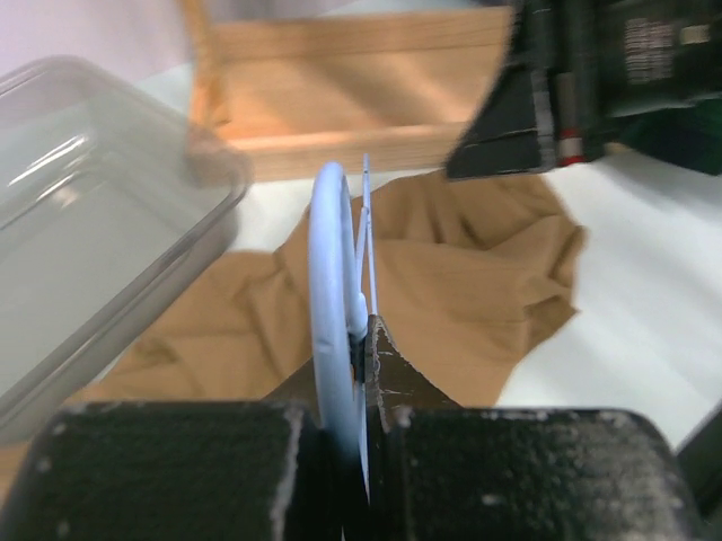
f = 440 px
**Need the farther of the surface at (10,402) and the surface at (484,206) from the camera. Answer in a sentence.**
My answer is the surface at (484,206).

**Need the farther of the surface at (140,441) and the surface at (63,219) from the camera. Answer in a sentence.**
My answer is the surface at (63,219).

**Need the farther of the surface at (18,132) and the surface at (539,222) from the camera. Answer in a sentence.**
My answer is the surface at (18,132).

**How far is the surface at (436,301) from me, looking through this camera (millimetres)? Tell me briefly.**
Looks like 384 mm.

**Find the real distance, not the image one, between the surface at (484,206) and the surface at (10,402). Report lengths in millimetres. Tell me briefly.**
Looks like 398 mm.

